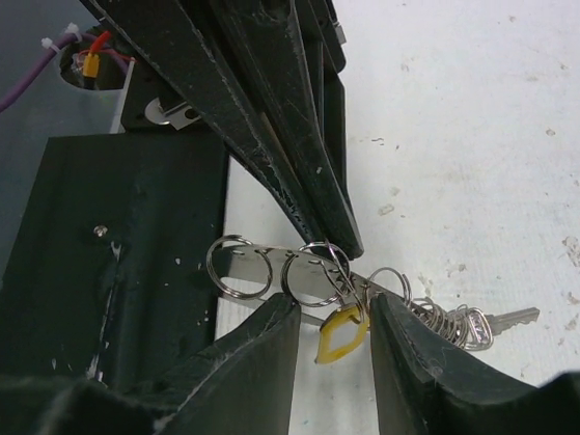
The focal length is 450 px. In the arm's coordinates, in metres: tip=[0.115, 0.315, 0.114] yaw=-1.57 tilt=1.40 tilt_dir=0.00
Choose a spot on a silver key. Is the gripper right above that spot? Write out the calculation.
Silver key: pixel (502, 321)
Spot straight below the gripper: (339, 385)
Offset right in the image ~ 0.097 m
Offset up in the image ~ 0.037 m
Image right, in the arm's axes = (cos(yaw), sin(yaw)) = (cos(-1.57), sin(-1.57)) = (0.001, -1.000)
Image up, in the arm's axes = (-sin(yaw), cos(yaw)) = (1.000, 0.001)
Move = offset right * image right + offset up * image up = 0.097 * (0.001, -1.000) + 0.037 * (1.000, 0.001) = (0.037, -0.097) m
New position = tip + move = (0.115, 0.315) + (0.037, -0.097) = (0.152, 0.218) m
Length of the move = sqrt(0.037**2 + (-0.097)**2) = 0.104 m
Lined up (within 0.02 m)? 0.104 >= 0.02, so no
